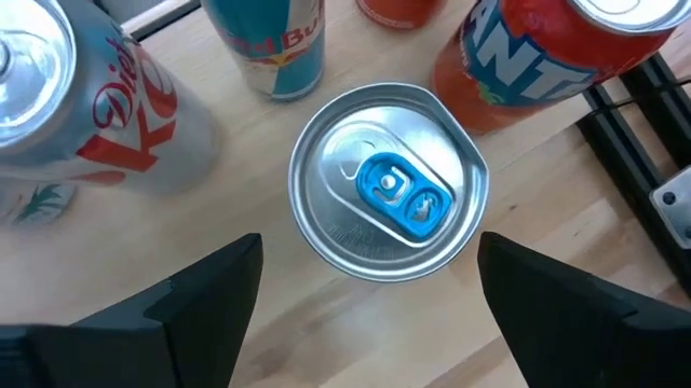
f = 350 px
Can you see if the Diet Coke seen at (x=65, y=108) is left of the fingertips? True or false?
true
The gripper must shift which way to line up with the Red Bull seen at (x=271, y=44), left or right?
left
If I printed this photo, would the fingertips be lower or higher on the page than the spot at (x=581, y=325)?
higher
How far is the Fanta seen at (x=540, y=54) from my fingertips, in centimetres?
9.4 cm
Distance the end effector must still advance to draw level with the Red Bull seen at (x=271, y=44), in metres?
0.061 m
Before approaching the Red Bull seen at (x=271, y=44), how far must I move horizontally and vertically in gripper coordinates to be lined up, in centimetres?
left by 4.1 cm and up by 6.2 cm
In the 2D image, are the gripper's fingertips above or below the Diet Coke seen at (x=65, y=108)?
below
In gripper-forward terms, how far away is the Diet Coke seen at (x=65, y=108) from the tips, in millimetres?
6 mm
